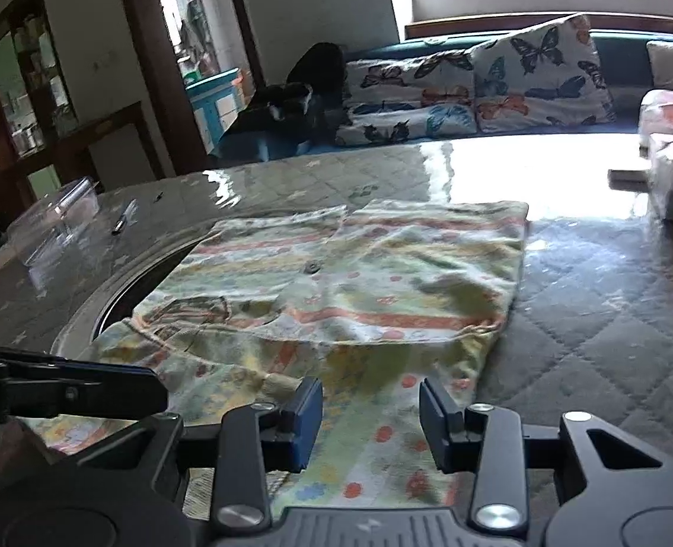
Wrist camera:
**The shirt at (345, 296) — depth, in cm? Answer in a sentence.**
From the lens, the shirt at (345, 296) is about 31.3 centimetres away.

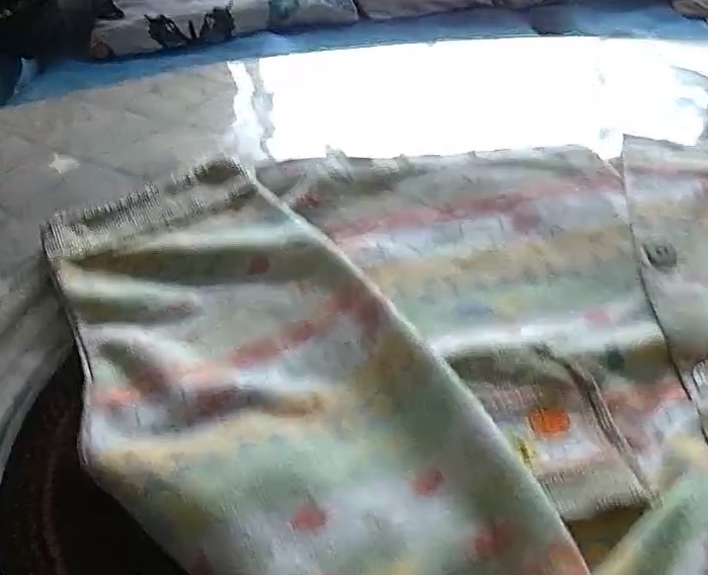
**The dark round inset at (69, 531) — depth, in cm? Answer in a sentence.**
From the lens, the dark round inset at (69, 531) is about 21.0 centimetres away.

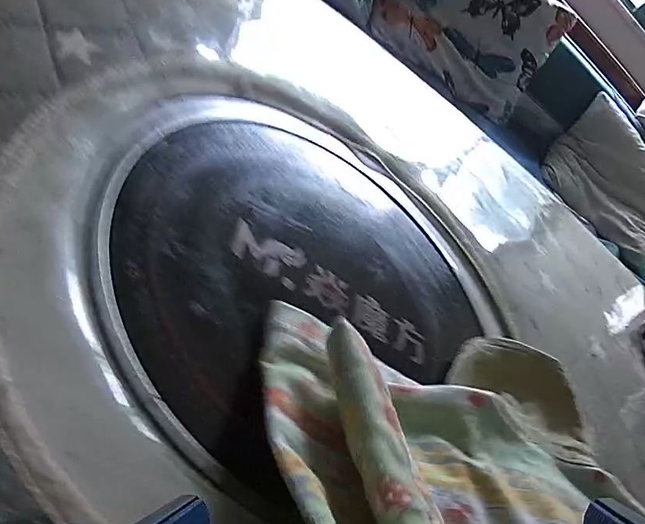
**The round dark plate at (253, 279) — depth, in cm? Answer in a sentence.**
From the lens, the round dark plate at (253, 279) is about 25.2 centimetres away.

